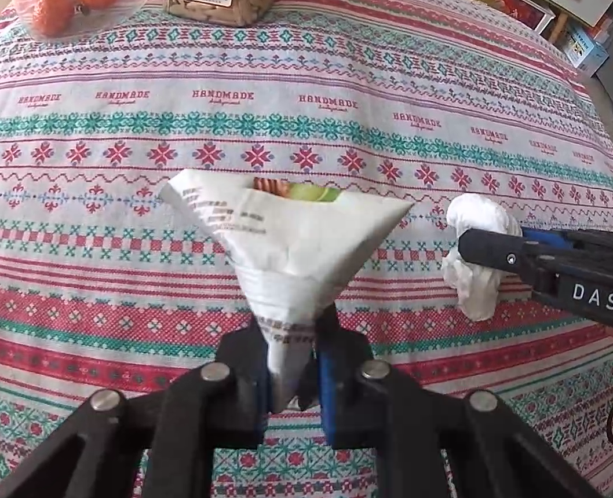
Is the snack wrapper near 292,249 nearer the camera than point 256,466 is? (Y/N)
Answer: Y
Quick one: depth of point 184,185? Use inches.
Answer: Maybe 4.0 in.
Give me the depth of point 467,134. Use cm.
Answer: The camera is 25.0 cm from point 467,134.
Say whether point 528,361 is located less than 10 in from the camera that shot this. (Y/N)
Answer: Y
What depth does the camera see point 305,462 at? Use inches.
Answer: About 5.8 in from the camera.
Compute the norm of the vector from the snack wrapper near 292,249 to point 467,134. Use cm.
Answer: It's about 22.3 cm.
